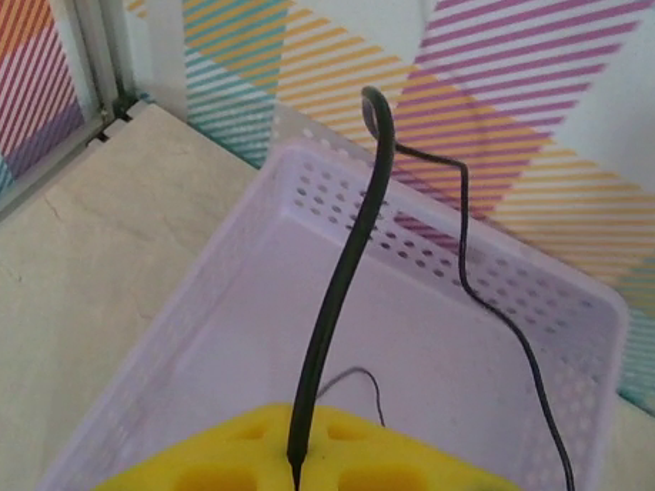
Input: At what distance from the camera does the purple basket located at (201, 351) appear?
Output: Roughly 38.7 centimeters.
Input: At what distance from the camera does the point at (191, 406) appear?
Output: Roughly 37.0 centimeters.
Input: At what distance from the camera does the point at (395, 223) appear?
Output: Roughly 40.8 centimeters.
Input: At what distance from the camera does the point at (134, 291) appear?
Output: Roughly 40.4 centimeters.
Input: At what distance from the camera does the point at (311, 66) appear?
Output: Roughly 37.2 centimeters.
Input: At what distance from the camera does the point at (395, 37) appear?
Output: Roughly 32.1 centimeters.
